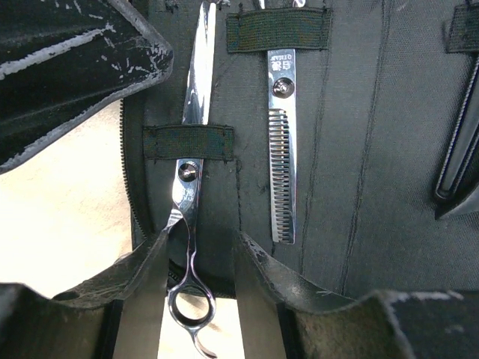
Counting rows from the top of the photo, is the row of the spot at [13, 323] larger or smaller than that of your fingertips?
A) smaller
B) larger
B)

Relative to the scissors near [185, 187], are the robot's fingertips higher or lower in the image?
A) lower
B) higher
A)

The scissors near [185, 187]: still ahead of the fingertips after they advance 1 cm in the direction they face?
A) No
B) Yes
B)

